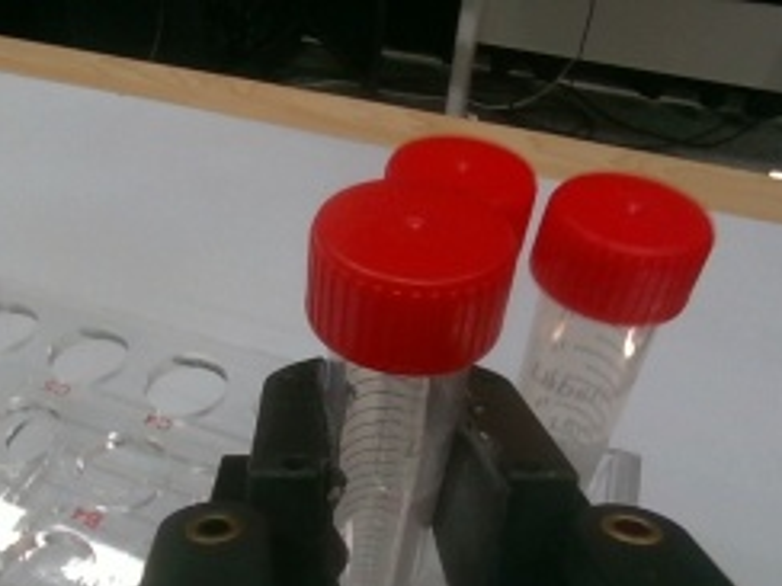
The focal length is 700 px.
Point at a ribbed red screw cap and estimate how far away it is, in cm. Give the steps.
Position in the image: (463, 164)
Opposite edges: (403, 144), (532, 201)
Size in pixels = sqrt((532 - 403)^2 + (201 - 144)^2) = 141 px
Physical size ≈ 1.7 cm
Distance from the camera = focal length * physical size / size in pixels = 700 * 1.7 / 141 = 8.4 cm
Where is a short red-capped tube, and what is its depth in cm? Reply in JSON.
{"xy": [623, 244], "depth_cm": 8.3}
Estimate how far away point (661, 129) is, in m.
1.764
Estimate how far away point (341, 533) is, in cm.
8.9
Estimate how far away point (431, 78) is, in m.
1.976
